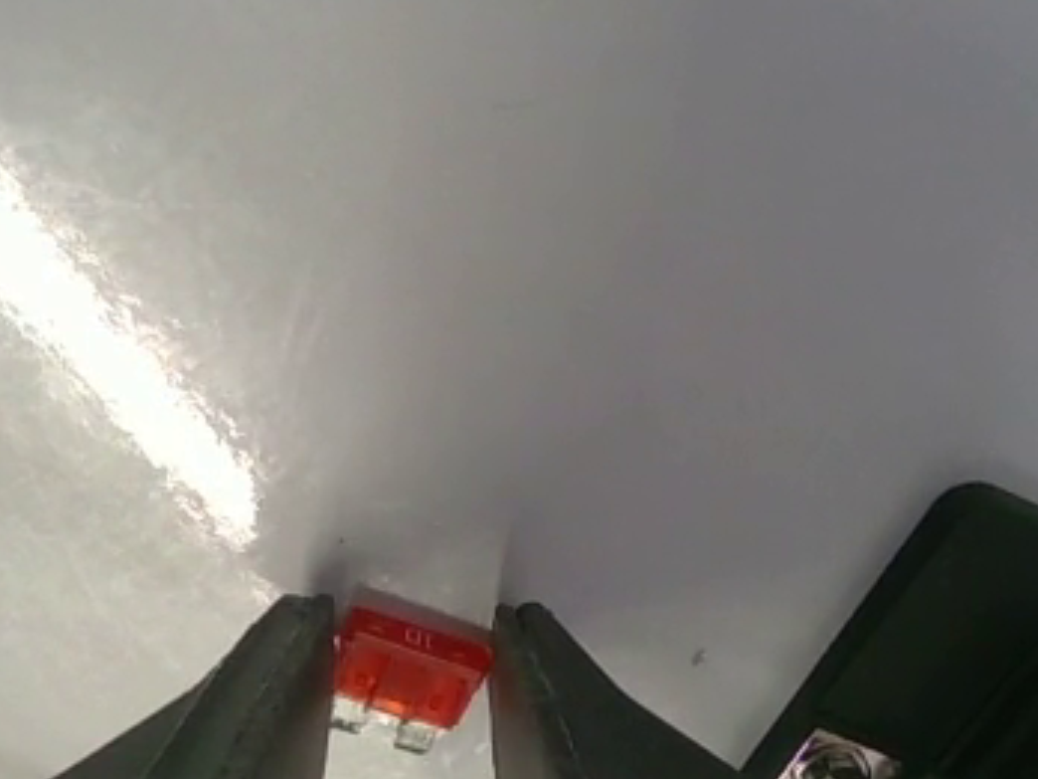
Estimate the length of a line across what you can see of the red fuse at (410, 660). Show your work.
Actual size ~ 1.6 cm
Endpoints: (390, 723), (428, 609)
Size in the image = sqrt((428 - 390)**2 + (723 - 609)**2) = 120 px
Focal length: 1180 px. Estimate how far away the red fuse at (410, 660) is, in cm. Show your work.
Depth = focal length * actual size / size in the image = 1180 * 1.6 / 120 = 15.7 cm
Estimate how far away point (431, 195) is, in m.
0.128
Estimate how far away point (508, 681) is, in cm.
12.5
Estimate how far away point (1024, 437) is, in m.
0.138
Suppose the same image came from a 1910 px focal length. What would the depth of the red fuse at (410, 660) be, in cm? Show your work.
Depth = focal length * actual size / size in the image = 1910 * 1.6 / 120 = 25.5 cm
